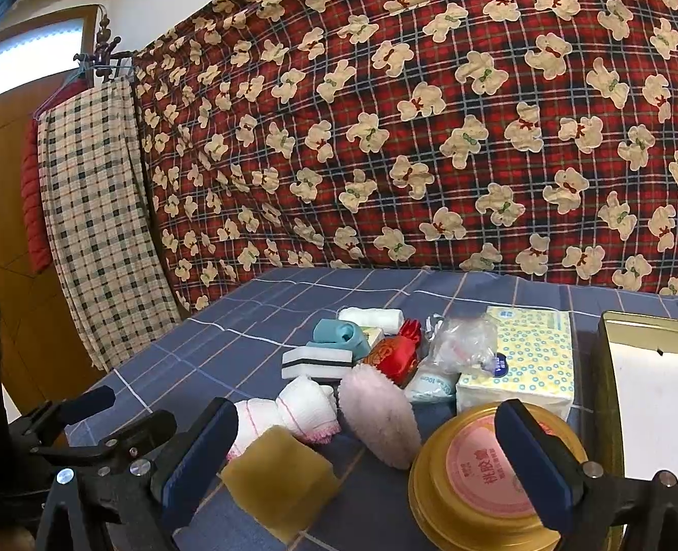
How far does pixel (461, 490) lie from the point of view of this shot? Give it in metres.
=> From the viewpoint of this photo, pixel (461, 490) is 0.128 m away.
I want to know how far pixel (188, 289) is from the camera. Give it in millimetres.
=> The distance between the lens and pixel (188, 289) is 957 mm.
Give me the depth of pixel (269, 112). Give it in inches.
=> The depth of pixel (269, 112) is 22.1 in.
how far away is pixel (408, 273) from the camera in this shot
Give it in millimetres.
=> From the lens, pixel (408, 273) is about 554 mm away.
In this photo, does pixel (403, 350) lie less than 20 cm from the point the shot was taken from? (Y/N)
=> N
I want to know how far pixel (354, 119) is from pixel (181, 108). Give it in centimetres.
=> Between pixel (354, 119) and pixel (181, 108), the distance is 54.6 cm.
